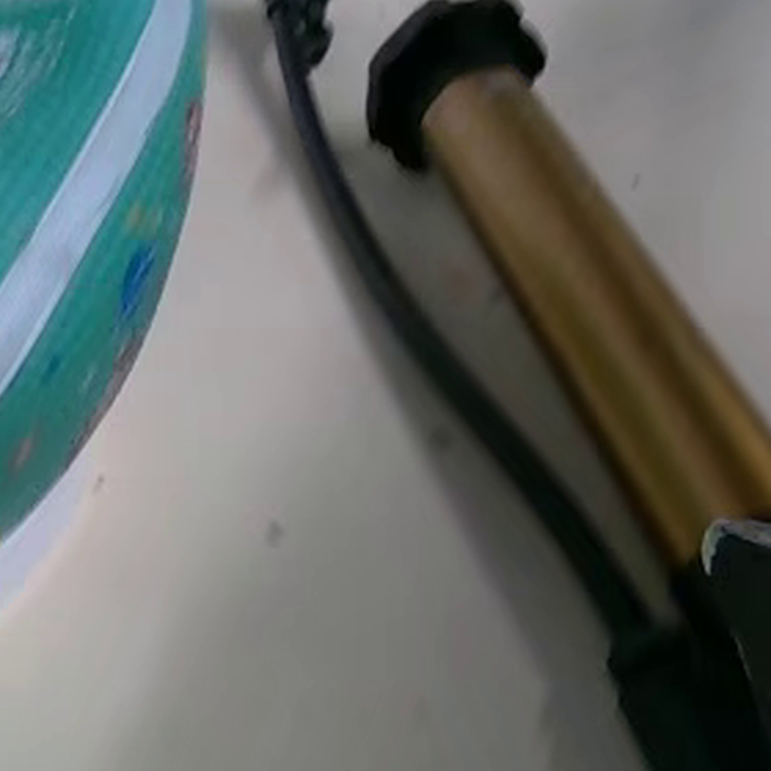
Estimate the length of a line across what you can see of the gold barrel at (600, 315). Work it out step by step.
Real size: about 2.6 cm
Edges: (550, 349), (660, 275)
Size in pixels = sqrt((660 - 550)^2 + (349 - 275)^2) = 133 px
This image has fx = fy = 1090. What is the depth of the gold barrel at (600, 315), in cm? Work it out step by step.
Distance from the camera = focal length * real size / size in pixels = 1090 * 2.6 / 133 = 21.3 cm
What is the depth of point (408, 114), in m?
0.258
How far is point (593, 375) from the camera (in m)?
0.209
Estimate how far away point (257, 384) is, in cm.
21.8
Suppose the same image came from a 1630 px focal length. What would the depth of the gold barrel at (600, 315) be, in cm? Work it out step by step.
Distance from the camera = focal length * real size / size in pixels = 1630 * 2.6 / 133 = 31.9 cm
